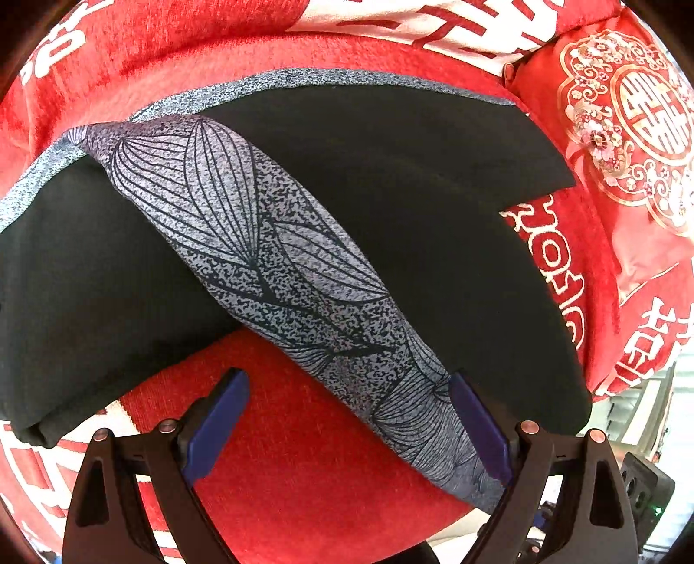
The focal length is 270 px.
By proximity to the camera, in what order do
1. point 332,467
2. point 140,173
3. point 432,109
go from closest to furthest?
point 140,173, point 332,467, point 432,109

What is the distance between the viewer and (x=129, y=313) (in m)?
0.099

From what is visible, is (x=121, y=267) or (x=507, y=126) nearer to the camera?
(x=121, y=267)

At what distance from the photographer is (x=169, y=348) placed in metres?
0.109

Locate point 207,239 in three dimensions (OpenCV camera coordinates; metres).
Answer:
(-0.058, -0.023, 0.099)

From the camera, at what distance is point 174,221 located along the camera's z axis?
3.78 inches

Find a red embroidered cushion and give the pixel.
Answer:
[629, 130]

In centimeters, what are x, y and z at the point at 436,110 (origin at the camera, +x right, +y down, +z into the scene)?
(7.7, -16.3, 18.6)

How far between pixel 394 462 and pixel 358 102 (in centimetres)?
24.3

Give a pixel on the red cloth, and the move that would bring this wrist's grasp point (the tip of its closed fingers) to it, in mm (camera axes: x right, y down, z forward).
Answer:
(303,469), offset (-23, 55, -13)

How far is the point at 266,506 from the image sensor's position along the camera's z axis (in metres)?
0.108

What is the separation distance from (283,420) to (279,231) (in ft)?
0.292

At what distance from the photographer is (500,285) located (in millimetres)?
156

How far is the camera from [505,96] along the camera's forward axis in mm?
247

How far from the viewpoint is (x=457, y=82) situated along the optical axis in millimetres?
231

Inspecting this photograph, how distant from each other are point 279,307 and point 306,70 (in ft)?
0.630

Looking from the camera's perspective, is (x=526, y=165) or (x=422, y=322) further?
(x=526, y=165)

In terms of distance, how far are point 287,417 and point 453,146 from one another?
220 mm

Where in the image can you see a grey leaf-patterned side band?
(295, 278)

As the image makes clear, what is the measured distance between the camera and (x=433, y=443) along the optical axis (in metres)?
0.120
